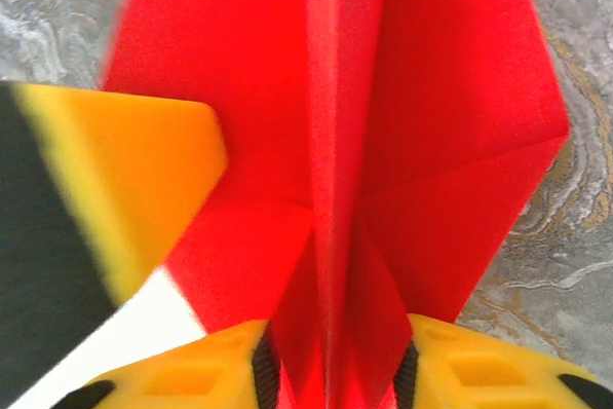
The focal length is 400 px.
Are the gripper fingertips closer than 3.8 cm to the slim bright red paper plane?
No

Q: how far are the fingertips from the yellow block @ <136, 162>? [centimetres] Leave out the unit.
5.8

